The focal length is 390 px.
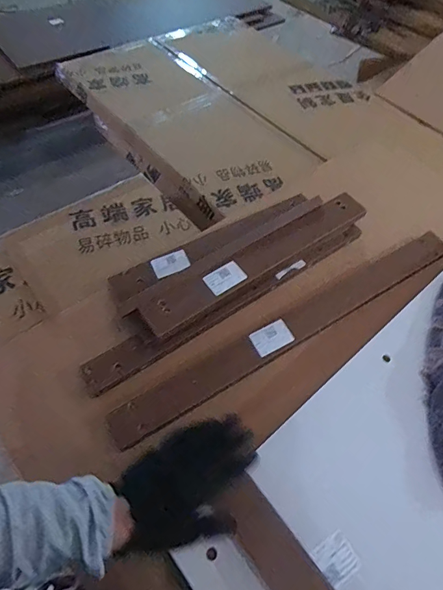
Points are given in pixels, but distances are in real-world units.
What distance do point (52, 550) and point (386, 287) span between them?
0.565m

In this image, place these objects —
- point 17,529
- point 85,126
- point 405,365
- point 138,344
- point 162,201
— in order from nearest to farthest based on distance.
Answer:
point 17,529, point 405,365, point 138,344, point 162,201, point 85,126

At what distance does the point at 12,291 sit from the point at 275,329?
431 mm

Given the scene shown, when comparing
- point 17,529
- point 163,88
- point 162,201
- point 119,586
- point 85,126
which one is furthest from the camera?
point 85,126

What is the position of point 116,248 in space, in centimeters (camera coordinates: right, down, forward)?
(-19.1, -8.7, 73.5)

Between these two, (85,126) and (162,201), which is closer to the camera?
(162,201)

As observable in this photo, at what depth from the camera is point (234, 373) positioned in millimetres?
591

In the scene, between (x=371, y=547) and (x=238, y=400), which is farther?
(x=238, y=400)

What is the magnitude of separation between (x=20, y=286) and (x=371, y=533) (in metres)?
0.615

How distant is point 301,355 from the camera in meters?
0.608

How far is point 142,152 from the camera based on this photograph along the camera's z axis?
93.2cm

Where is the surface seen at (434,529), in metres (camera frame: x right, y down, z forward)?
(0.241, 0.263, 0.448)

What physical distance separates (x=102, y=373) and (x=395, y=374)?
1.364 feet

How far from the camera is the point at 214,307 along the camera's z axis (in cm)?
61.4

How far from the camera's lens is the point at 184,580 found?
1.445 feet

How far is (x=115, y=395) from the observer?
582 millimetres

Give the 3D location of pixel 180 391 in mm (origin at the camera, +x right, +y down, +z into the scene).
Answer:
(-56, 134, 576)

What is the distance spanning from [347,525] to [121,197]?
26.21 inches

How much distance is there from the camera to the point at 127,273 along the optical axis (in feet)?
2.198

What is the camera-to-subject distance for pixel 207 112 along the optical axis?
1.020 m

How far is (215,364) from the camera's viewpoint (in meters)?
0.595

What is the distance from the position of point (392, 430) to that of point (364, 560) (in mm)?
145

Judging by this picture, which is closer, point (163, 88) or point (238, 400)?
point (238, 400)
